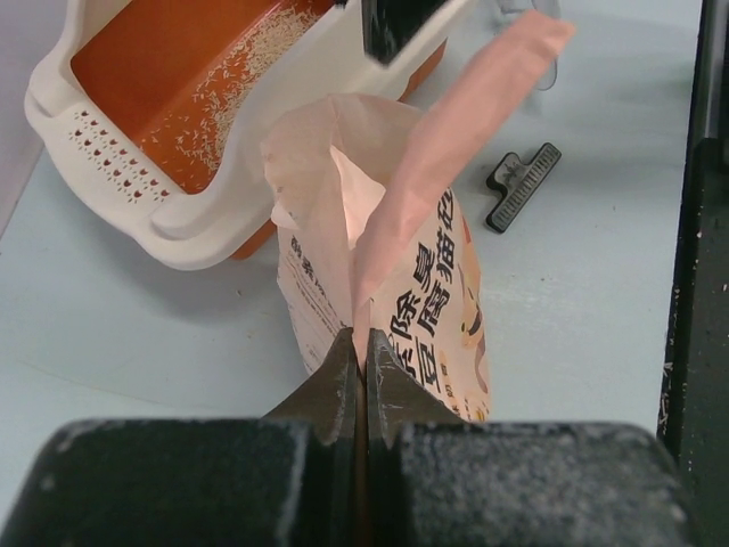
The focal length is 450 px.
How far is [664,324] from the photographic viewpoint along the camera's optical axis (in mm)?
381

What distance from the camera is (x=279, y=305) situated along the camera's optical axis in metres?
0.439

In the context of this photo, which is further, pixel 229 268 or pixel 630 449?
pixel 229 268

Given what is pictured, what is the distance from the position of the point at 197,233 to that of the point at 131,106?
24.6cm

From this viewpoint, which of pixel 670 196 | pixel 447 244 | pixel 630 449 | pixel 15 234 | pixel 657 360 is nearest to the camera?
pixel 630 449

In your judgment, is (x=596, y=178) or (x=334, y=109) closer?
(x=334, y=109)

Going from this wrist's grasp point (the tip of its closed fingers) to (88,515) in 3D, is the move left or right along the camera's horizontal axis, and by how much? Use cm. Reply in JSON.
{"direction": "left", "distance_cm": 1.7}

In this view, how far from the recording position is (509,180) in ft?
1.385

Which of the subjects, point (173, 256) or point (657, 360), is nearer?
point (173, 256)

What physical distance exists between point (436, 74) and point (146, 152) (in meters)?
0.338

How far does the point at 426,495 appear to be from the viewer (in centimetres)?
3.2

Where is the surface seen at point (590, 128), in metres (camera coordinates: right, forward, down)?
(0.220, 0.438, -0.148)

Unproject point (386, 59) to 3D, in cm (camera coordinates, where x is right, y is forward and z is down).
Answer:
(0.8, 19.0, -9.3)

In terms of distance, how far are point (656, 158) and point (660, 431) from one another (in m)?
0.249

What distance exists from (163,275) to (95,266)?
8.6cm

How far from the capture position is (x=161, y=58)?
0.480 meters

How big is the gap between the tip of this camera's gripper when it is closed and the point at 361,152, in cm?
9.8

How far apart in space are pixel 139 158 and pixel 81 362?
22.5 cm

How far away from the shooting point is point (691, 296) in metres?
0.381

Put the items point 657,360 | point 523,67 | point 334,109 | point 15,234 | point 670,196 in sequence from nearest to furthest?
point 523,67 → point 334,109 → point 657,360 → point 670,196 → point 15,234

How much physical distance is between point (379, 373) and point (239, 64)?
51.8 centimetres

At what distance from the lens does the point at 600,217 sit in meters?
0.413

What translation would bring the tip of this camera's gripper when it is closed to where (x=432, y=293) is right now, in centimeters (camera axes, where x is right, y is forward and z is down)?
(3.3, 7.1, -1.0)

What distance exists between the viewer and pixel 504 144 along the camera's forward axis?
0.448 meters

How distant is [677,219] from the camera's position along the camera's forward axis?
0.403m

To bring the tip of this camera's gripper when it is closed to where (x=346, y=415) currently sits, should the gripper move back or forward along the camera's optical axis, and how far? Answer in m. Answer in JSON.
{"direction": "back", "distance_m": 0.069}

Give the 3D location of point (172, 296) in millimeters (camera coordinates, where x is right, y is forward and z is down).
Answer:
(-203, 459, 20)
